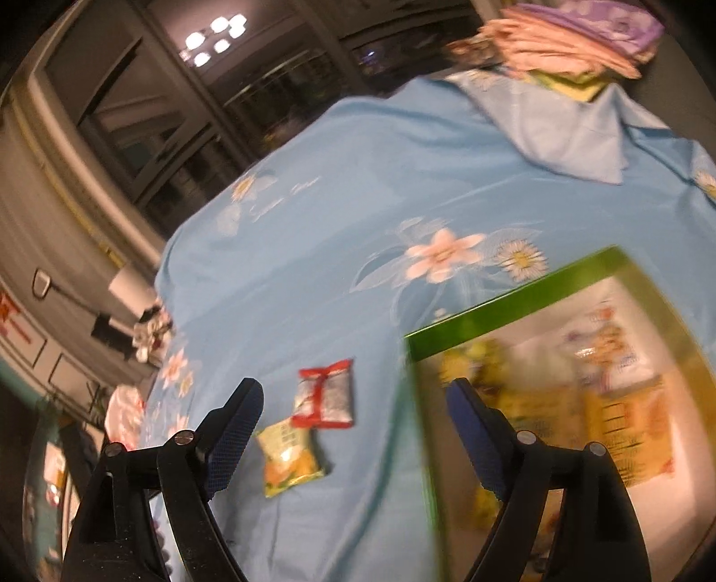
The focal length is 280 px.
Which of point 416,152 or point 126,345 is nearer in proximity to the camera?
point 416,152

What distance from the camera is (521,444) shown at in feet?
0.202

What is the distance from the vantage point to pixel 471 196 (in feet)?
1.315

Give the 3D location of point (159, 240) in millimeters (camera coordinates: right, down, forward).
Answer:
(-1068, -291, 1195)

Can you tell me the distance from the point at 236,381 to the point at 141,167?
50.72 inches

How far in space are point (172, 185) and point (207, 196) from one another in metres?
0.201

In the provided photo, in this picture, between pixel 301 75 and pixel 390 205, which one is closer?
pixel 390 205

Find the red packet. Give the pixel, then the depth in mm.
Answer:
(324,398), 266 mm

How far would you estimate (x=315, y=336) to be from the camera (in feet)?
1.209

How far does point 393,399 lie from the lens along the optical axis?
246 mm

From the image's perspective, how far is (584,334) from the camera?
14.9cm

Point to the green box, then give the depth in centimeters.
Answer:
(515,305), 19.0 centimeters

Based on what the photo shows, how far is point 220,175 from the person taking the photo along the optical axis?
1.094m

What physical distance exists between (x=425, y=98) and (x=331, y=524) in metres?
0.641

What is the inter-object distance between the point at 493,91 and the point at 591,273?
39.3 cm

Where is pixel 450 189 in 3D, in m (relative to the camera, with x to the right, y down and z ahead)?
(0.159, -0.176, 0.438)

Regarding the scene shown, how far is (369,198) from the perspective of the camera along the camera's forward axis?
508 mm

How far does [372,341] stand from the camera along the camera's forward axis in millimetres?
310

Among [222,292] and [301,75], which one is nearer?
[222,292]
